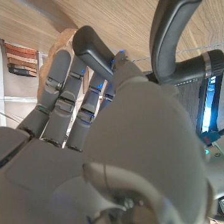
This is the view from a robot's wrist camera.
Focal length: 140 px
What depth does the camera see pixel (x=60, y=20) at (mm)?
363 millimeters

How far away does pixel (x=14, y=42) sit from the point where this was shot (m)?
0.476 meters

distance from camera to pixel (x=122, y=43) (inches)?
20.0 inches

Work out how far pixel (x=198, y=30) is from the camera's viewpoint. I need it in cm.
44.5 centimeters

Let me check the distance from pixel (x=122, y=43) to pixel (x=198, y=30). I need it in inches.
8.1 inches

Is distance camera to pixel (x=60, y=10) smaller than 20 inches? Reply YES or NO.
YES

